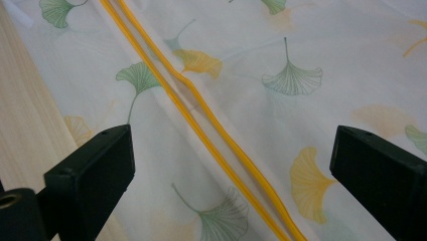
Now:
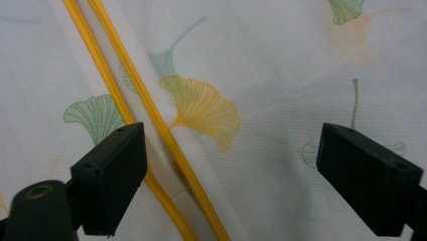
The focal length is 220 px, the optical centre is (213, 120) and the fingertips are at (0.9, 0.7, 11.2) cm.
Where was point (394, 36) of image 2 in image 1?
[306, 17]
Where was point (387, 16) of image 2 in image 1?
[300, 8]
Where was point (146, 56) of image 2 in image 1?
[162, 41]
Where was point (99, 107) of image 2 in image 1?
[137, 69]
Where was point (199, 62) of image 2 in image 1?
[194, 41]
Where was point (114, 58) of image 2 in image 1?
[144, 44]
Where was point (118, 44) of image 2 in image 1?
[145, 36]
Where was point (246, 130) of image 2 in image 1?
[226, 71]
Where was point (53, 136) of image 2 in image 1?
[110, 88]
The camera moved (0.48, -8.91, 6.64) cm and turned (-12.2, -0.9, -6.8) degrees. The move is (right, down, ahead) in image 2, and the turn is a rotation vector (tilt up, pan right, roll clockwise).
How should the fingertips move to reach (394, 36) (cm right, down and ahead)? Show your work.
Match in image 1: (306, 17)
Lens distortion: small
With the camera's turn undone = (306, 17) rotated by (12.2, 0.9, 6.8) degrees = (339, -34)
Parallax in y = -34 - 36 = -70 px
Pixels from centre = -34 - 120 = -154 px
Depth = (focal length * move down - pixels from centre * move ahead) / parallax = (220 * (-8.91) - (-154) * 6.64) / (-70) = (-1960.2 - (-1022.56)) / (-70) = -937.64 / (-70) = 13.4 cm
Right of the camera ~ 11.2 cm
Down from the camera ~ -5.2 cm
From the fingertips = (right, down, depth) - fingertips = (11.2, -5.2, 13.4) - (0.9, 0.7, 11.2) = (10.3, -5.9, 2.2) cm
Between the fingers? no
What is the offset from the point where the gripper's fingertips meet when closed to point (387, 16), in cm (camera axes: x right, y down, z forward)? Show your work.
Match in image 1: (300, 8)
Lens distortion: small
With the camera's turn undone = (300, 8) rotated by (12.2, 0.9, 6.8) degrees = (335, -46)
Parallax in y = -46 - 16 = -62 px
Pixels from centre = -46 - 120 = -166 px
Depth = (focal length * move down - pixels from centre * move ahead) / parallax = (220 * (-8.91) - (-166) * 6.64) / (-62) = (-1960.2 - (-1102.24)) / (-62) = -857.96 / (-62) = 13.8 cm
Right of the camera ~ 11.0 cm
Down from the camera ~ -6.7 cm
From the fingertips = (right, down, depth) - fingertips = (11.0, -6.7, 13.8) - (0.9, 0.7, 11.2) = (10.1, -7.4, 2.6) cm
Between the fingers? no
